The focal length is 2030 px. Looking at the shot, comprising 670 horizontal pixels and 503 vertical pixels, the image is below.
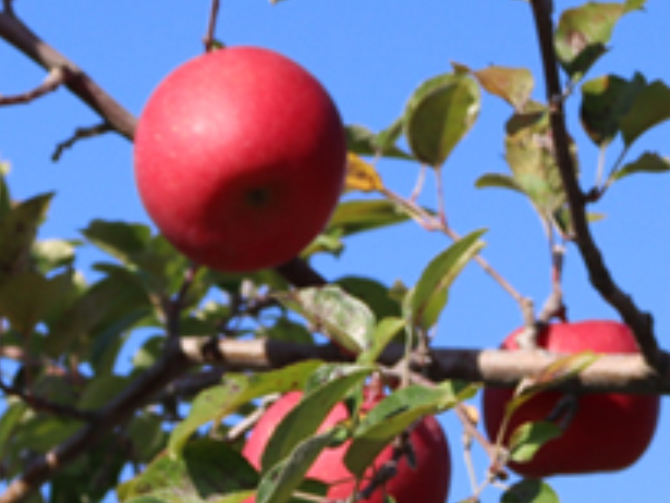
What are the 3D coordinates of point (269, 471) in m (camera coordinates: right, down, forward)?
(-0.06, 0.22, 2.11)

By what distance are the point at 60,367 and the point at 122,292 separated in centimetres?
26

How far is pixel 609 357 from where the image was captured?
252 cm

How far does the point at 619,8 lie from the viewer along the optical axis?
2483 mm

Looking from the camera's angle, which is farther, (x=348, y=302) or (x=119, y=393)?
(x=119, y=393)

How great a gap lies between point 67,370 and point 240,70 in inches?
26.3

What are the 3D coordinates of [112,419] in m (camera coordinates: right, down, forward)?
(-0.29, 0.23, 2.90)

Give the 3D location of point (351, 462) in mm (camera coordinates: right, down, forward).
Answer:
(19, 226, 2215)

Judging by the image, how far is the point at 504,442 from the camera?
2.62 meters

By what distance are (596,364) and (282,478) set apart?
23.7 inches

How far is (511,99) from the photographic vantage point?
2.69 metres

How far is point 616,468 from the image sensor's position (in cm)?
292

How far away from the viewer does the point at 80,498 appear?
3.11 metres

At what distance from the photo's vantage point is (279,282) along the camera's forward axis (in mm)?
3095

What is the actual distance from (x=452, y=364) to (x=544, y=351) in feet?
0.46

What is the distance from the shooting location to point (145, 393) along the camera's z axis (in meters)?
2.87

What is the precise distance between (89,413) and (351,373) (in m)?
0.85

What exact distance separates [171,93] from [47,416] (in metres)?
0.65

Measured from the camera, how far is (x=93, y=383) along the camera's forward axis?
3.03 metres
